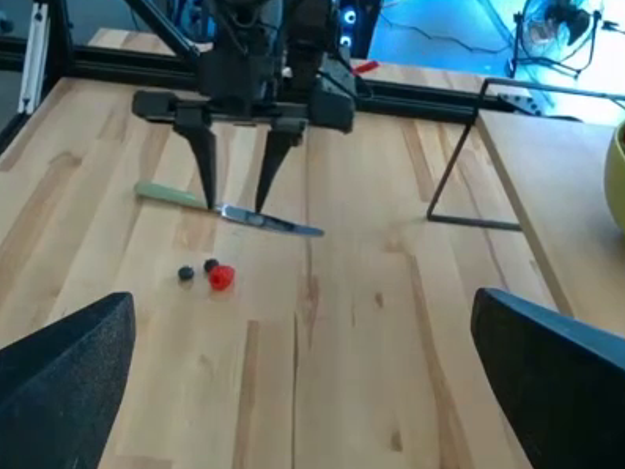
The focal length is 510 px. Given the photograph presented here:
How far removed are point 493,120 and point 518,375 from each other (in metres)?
0.46

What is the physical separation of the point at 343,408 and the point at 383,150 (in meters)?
0.40

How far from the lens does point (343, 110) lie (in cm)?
41.8

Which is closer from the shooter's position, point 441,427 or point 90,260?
point 441,427

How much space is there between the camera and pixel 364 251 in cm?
56.5

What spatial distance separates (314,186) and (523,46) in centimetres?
269.5

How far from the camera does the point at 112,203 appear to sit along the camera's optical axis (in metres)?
0.55

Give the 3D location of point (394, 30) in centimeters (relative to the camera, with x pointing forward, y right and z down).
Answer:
(295.6, 46.0, -116.4)

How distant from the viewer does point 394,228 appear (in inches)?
23.60

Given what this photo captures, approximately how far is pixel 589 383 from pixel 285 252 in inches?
18.33

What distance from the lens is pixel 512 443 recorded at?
42.8 centimetres

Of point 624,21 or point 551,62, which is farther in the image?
point 624,21

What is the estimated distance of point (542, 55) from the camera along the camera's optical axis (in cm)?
293.3

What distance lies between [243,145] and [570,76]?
2838 millimetres

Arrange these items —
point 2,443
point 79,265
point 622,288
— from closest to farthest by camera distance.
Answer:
point 2,443 < point 622,288 < point 79,265

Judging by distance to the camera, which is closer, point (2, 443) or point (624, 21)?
point (2, 443)

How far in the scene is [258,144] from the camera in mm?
683

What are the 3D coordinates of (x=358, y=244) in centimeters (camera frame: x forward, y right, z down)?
(56.9, 4.8, 1.1)

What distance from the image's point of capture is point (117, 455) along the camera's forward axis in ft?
1.19

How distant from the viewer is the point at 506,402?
107mm

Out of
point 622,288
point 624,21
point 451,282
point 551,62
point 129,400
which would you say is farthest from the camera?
point 624,21

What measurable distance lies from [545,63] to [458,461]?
300.1 centimetres

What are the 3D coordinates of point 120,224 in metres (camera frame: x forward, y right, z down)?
(0.533, -0.207, -0.011)
